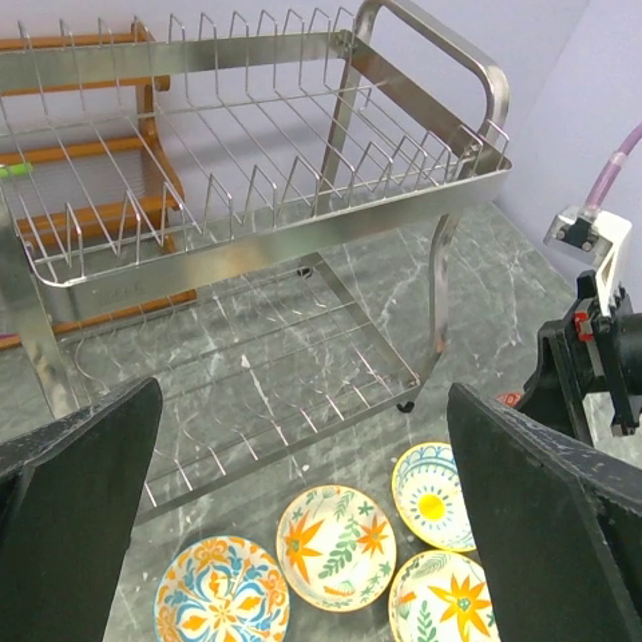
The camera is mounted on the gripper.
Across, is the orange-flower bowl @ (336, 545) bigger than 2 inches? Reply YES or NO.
YES
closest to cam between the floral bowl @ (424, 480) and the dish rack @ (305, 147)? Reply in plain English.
The floral bowl is in front.
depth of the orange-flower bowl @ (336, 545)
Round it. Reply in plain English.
Around 22 inches.
